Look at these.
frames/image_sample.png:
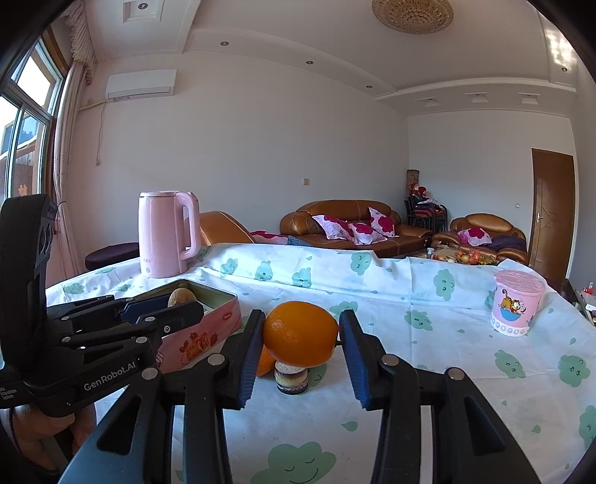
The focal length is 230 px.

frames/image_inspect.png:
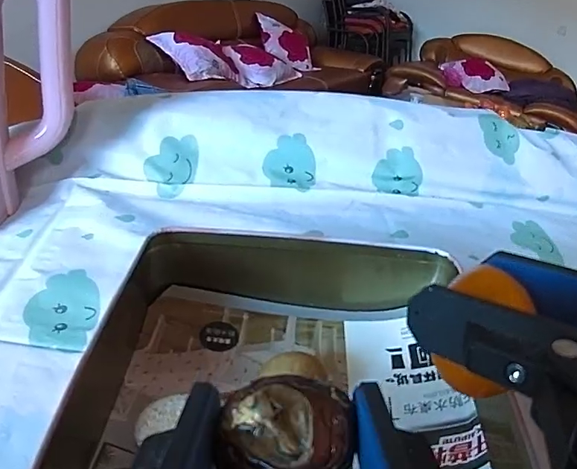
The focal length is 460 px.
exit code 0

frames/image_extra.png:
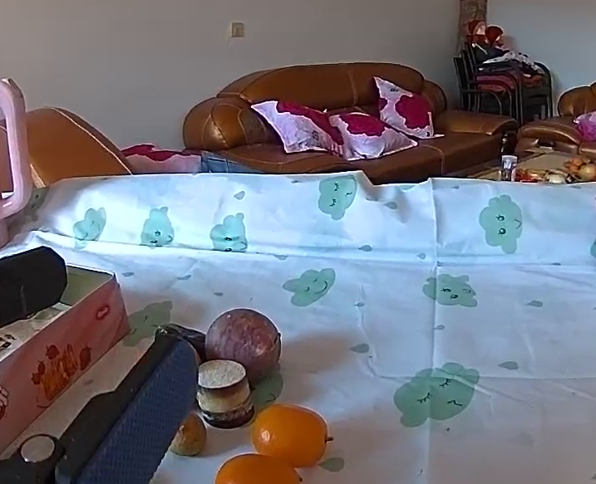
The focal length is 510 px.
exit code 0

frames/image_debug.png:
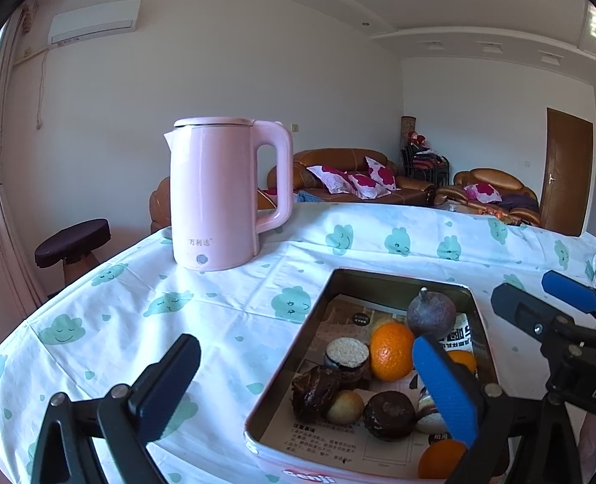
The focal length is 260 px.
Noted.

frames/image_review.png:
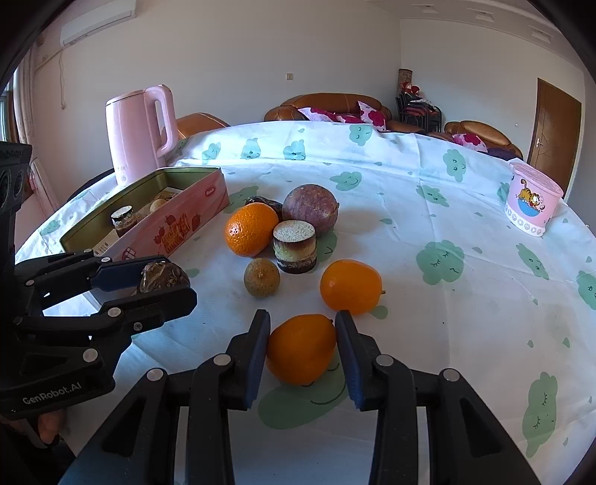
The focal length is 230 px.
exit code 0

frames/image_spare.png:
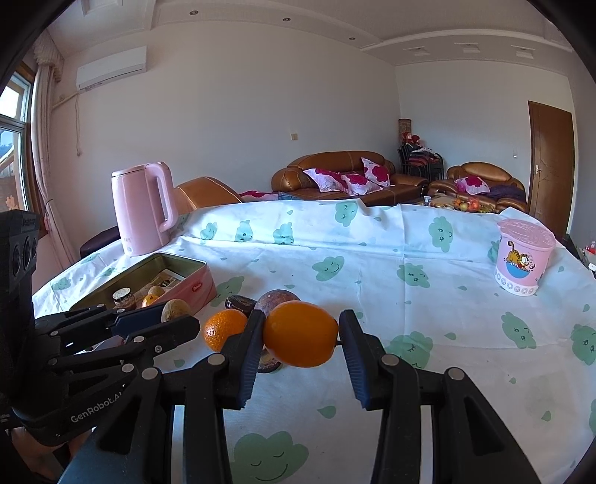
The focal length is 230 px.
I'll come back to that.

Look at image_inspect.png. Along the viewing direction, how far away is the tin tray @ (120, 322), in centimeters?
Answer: 17.2 cm
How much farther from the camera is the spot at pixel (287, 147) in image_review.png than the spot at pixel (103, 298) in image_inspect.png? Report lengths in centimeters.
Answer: 15.4 cm
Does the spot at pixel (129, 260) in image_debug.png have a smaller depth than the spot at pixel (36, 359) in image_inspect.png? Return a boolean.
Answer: False
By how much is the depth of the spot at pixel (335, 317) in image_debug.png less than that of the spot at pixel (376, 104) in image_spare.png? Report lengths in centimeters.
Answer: 290.6 cm
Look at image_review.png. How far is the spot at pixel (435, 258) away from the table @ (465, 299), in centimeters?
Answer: 4.9 cm
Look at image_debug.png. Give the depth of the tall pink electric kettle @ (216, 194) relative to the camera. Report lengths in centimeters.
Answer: 33.6 cm
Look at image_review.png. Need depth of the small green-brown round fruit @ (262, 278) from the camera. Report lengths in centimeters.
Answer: 14.9 cm
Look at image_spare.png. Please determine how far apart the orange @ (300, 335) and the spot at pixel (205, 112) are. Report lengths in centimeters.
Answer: 258.8 cm
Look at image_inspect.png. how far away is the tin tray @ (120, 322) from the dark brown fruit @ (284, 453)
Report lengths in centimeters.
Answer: 10.3 cm
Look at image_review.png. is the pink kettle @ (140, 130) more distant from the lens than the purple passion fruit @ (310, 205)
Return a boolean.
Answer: True
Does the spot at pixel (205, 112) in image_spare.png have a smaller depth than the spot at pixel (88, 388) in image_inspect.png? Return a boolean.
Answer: False
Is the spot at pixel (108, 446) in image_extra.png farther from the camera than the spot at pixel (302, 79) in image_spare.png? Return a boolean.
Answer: False
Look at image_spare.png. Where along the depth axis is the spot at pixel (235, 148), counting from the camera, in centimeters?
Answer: 224.5 cm
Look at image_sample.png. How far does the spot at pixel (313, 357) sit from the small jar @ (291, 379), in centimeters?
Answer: 11.7 cm
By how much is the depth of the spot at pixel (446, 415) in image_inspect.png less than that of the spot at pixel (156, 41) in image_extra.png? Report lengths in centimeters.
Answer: 234.6 cm
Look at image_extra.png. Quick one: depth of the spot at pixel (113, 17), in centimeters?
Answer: 233.0 cm
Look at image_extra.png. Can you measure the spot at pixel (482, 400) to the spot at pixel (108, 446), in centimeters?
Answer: 26.0 cm
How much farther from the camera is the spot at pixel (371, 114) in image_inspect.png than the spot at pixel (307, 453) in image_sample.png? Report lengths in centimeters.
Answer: 26.6 cm
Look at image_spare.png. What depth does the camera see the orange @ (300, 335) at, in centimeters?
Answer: 10.2 cm
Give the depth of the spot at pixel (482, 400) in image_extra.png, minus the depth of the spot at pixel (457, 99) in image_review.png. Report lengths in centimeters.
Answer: -215.0 cm
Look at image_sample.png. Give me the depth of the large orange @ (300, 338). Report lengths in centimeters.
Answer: 10.1 cm
